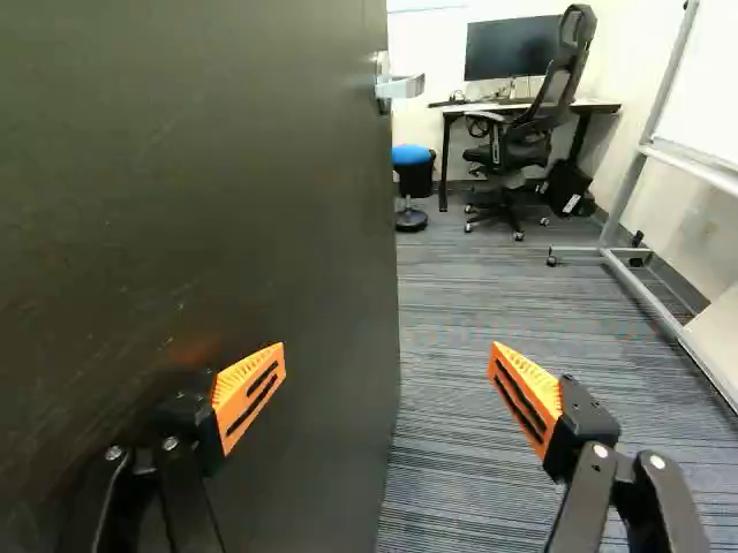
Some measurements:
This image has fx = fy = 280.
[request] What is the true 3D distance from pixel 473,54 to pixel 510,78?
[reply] 0.383 metres
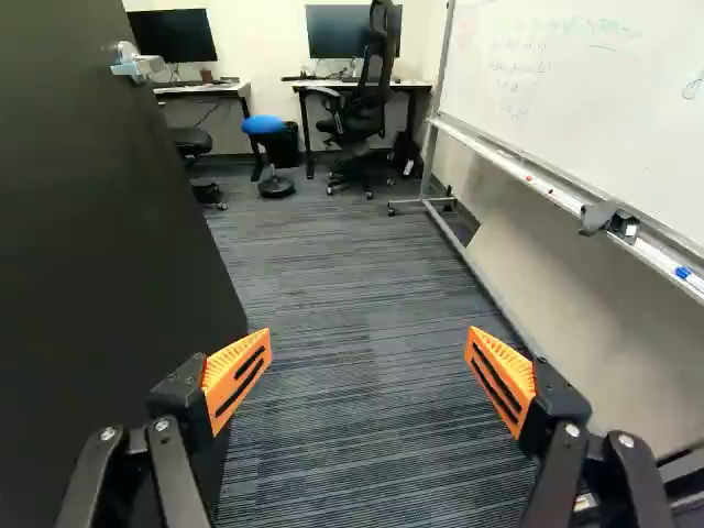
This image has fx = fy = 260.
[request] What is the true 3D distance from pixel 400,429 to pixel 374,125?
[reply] 2.129 metres
